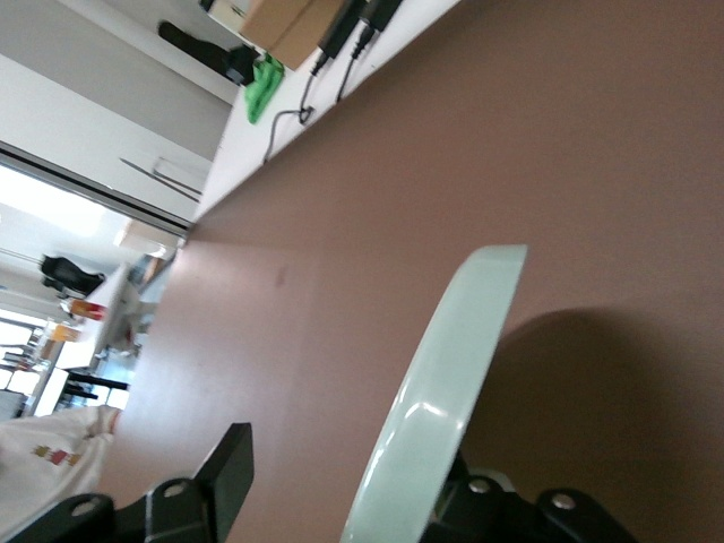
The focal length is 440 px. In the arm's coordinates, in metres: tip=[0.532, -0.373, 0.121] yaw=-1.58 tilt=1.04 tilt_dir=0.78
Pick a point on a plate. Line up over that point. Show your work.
Plate: pixel (453, 362)
Going straight down, the gripper lands at: (529, 470)
Gap right in the picture ≈ 0.058 m (as if seen from straight overhead; perspective puts the point's pixel left of the landing spot)
Gap up in the picture ≈ 0.015 m
Picture right, in the arm's axes = (cos(yaw), sin(yaw)) = (cos(-1.58), sin(-1.58)) = (-0.009, -1.000)
Picture up, in the arm's axes = (-sin(yaw), cos(yaw)) = (1.000, -0.009)
Move = gap right * picture right + gap up * picture up = 0.058 * (-0.009, -1.000) + 0.015 * (1.000, -0.009) = (0.014, -0.058) m
New position = tip + move = (0.532, -0.373) + (0.014, -0.058) = (0.546, -0.431) m
Length of the move = sqrt(0.014^2 + (-0.058)^2) = 0.060 m
Lined up to begin with (within 0.02 m)? 0.060 >= 0.02, so no
